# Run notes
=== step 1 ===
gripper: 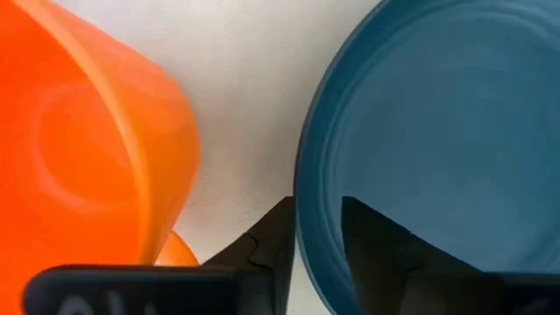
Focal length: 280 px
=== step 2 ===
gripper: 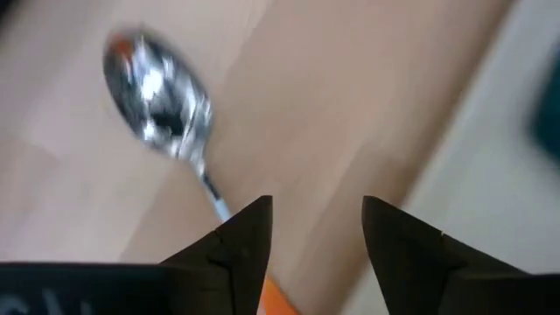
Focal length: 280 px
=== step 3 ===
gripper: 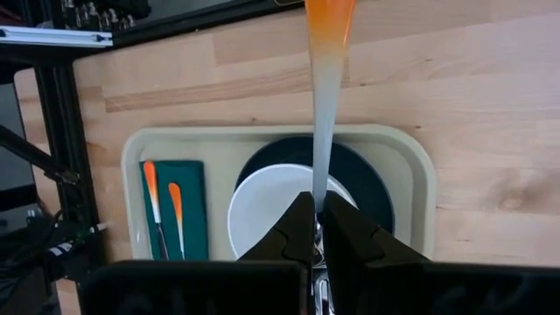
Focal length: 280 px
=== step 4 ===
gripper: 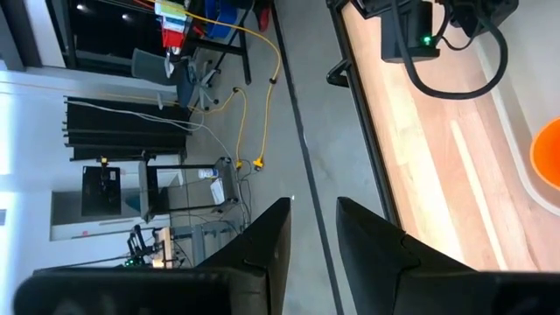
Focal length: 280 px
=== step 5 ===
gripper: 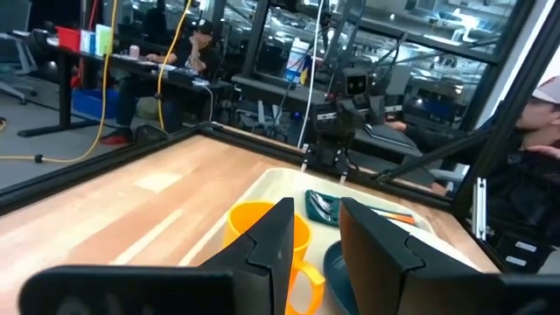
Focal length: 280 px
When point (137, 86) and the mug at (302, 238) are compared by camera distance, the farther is point (137, 86).
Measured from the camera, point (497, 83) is 314.6 cm away.
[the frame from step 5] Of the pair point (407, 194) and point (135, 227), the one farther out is point (407, 194).
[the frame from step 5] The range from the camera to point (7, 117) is 260.0 cm.
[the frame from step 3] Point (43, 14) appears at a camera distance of 46.6 cm.
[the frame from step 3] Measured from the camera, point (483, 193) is 29.2 cm away.
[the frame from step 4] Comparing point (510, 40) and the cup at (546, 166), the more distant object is point (510, 40).
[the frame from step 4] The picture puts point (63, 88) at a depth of 406.4 cm.
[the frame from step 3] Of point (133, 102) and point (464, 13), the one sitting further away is point (133, 102).
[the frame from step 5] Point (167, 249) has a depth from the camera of 34.3 cm.
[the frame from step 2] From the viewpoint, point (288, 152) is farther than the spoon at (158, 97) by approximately 4.0 cm.
